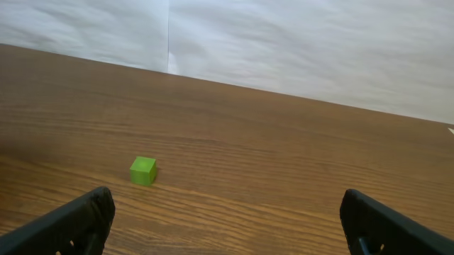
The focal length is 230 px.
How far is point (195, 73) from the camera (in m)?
0.64
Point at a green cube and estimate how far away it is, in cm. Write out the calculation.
Position in the image: (144, 165)
Opposite edges: (130, 169), (156, 173)
Size in the image = √((156 − 130)² + (173 − 169)²) = 26 px
Physical size ≈ 3.4 cm
Distance from the camera = focal length × physical size / size in the image = 230 × 3.4 / 26 = 30.1 cm
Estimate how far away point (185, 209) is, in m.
0.29
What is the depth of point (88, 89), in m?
0.51
